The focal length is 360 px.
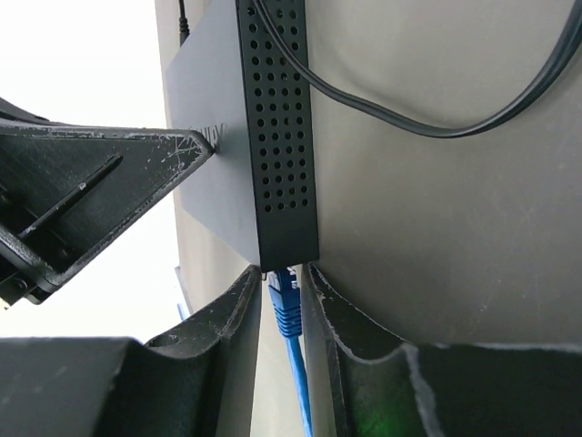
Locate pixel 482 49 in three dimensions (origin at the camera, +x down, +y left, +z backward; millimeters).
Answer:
(-32, -36, -66)

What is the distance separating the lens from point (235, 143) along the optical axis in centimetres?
13.4

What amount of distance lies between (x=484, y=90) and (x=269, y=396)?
0.222 m

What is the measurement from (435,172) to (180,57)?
0.563ft

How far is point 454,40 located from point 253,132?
0.068 meters

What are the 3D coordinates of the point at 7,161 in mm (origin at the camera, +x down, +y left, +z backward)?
(-24, 113, -141)

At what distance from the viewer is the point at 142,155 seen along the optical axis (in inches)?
5.79

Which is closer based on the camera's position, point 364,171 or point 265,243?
point 364,171

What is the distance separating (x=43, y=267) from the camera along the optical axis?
0.140 meters

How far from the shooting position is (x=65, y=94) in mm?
451

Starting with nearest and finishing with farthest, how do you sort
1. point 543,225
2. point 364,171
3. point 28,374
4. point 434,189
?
point 28,374 < point 543,225 < point 434,189 < point 364,171

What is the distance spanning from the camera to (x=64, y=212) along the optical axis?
0.148m

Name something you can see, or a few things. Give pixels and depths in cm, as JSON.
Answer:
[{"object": "blue plug", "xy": [288, 305], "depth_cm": 14.7}, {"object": "switch", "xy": [274, 137], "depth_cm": 12.6}]

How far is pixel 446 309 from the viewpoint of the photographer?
0.085m

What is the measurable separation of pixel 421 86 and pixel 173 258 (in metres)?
0.627

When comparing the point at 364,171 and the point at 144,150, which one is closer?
the point at 364,171

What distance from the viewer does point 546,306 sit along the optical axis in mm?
64

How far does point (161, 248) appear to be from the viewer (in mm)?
630
